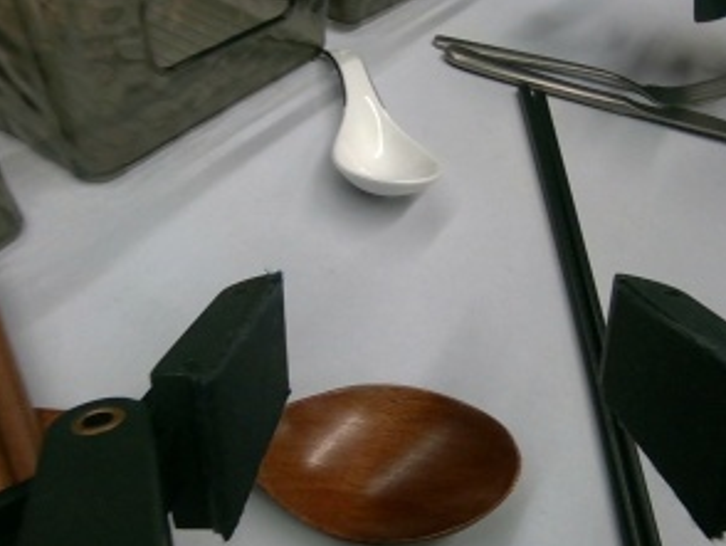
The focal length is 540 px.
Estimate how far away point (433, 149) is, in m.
0.25
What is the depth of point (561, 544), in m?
0.15
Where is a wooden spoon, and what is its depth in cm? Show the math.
Pixel: (391, 465)
Endpoints: (388, 386), (388, 542)
Size in pixels = 542 - 386 = 156 px
Physical size ≈ 4.1 cm
Distance from the camera = focal length × physical size / size in pixels = 540 × 4.1 / 156 = 14.2 cm
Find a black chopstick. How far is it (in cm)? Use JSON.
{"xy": [640, 539], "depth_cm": 14.8}
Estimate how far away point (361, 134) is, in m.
0.23
